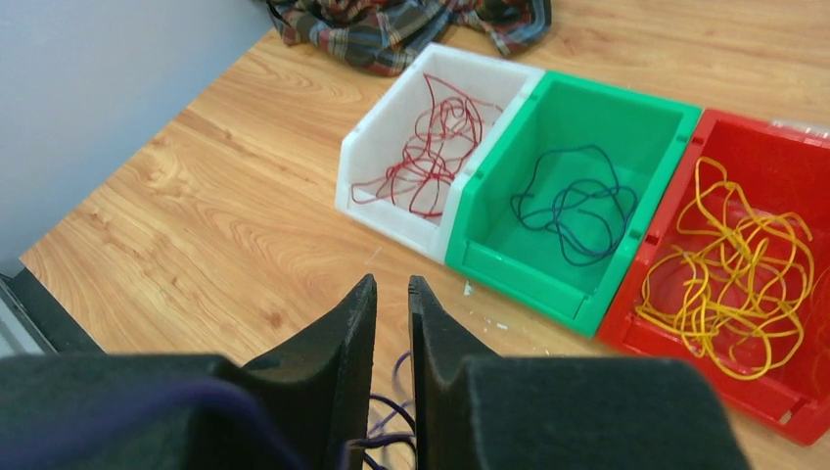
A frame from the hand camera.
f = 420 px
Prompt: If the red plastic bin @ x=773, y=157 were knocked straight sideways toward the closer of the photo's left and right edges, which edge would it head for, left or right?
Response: Right.

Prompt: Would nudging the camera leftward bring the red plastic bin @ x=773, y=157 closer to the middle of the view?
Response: No.

